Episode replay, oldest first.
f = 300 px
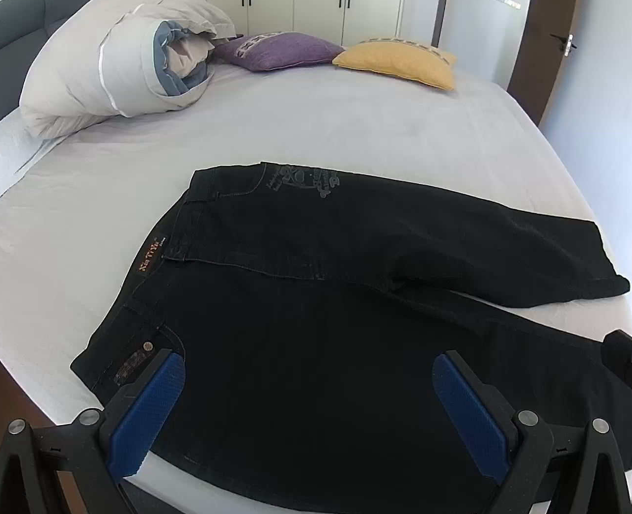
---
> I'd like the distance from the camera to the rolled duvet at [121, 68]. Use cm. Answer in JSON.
{"answer_cm": 57.6}
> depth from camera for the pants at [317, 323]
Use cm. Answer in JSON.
{"answer_cm": 32.0}
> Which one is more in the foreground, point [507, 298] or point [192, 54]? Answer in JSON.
{"answer": "point [507, 298]"}
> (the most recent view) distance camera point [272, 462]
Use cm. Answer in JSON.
{"answer_cm": 22.8}
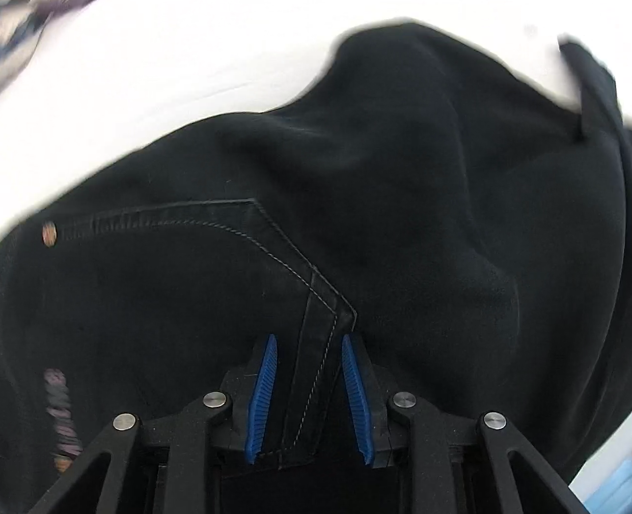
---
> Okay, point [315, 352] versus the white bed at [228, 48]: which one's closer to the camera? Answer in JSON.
{"answer": "point [315, 352]"}
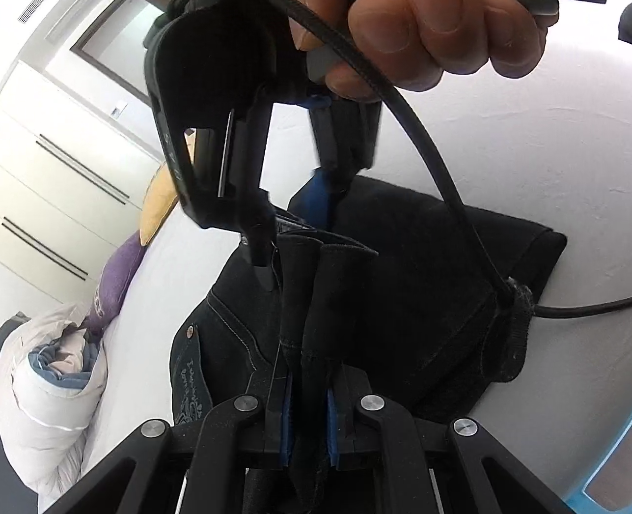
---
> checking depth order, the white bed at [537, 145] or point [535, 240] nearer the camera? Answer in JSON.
{"answer": "point [535, 240]"}
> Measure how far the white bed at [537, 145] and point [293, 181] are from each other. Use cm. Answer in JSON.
{"answer_cm": 29.7}
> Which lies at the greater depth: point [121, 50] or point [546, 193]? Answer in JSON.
{"answer": "point [121, 50]"}
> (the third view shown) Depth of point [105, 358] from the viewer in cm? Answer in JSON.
{"answer_cm": 78.6}
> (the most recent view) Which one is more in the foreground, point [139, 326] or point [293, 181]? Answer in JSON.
{"answer": "point [293, 181]"}
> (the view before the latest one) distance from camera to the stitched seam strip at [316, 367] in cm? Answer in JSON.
{"answer_cm": 11.6}
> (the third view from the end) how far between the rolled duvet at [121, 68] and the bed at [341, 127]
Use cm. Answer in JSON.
{"answer_cm": 62.0}
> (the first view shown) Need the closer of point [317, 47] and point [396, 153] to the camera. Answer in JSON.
{"answer": "point [396, 153]"}
